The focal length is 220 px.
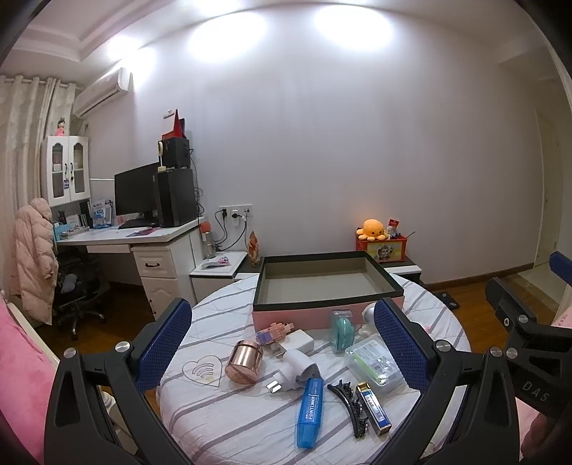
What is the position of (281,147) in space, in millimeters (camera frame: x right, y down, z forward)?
(9, -600, 1424)

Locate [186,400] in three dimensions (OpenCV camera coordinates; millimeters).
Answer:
(-127, 221, 214)

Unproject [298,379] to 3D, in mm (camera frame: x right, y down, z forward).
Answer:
(23, 184, 238)

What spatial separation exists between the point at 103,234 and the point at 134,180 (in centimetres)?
49.8

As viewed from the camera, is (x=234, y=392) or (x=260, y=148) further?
(x=260, y=148)

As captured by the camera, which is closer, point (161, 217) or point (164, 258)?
point (164, 258)

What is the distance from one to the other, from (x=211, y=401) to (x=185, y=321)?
0.215m

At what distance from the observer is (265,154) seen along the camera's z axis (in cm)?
144.6

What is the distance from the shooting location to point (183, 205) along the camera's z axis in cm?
135.3

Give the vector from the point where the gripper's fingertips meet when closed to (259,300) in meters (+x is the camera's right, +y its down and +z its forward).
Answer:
(-0.041, 0.092, 0.285)

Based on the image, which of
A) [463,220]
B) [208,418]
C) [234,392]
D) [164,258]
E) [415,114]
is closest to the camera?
[208,418]

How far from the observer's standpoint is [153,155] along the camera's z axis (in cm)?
151.3

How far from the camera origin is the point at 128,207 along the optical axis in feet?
4.818

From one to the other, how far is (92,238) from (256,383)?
66.30 inches

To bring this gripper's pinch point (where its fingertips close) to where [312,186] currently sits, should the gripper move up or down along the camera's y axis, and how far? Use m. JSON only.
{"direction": "up", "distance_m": 0.370}

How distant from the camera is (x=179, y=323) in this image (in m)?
0.093

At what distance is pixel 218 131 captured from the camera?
142.8cm

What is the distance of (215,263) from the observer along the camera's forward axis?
1372 mm

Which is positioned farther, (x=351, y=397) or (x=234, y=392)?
(x=234, y=392)

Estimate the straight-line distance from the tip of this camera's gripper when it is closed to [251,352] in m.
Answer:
0.196

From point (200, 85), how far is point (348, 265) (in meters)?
1.671

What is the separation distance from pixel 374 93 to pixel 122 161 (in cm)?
217.9

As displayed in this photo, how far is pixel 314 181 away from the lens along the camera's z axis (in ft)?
4.807

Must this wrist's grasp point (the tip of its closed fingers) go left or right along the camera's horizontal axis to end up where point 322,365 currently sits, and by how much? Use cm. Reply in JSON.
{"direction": "right", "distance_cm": 6.2}

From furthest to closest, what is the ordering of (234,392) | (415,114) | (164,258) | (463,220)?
(463,220) → (415,114) → (164,258) → (234,392)

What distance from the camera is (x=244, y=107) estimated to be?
137.0 centimetres

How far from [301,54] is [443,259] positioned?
6.546ft
